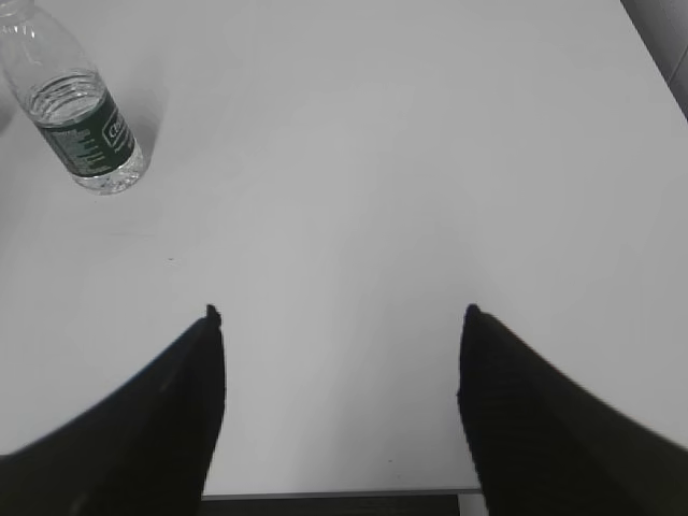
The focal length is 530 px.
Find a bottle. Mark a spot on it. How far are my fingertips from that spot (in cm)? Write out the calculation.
Where the fingertips would meet: at (341, 349), depth ≈ 12.1 cm
Bottle: at (81, 118), depth ≈ 39.2 cm
Ahead = object depth − fingertip depth = 39.2 − 12.1 = 27.1 cm
Right of the fingertips ≈ -19.4 cm
Down from the fingertips ≈ -11.4 cm
Distance = √(ahead² + right² + down²) = √(27.1² + (-19.4)² + (-11.4)²) = 35.2 cm
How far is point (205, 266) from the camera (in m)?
0.415
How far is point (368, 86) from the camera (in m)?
0.539
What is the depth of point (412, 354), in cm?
36.6
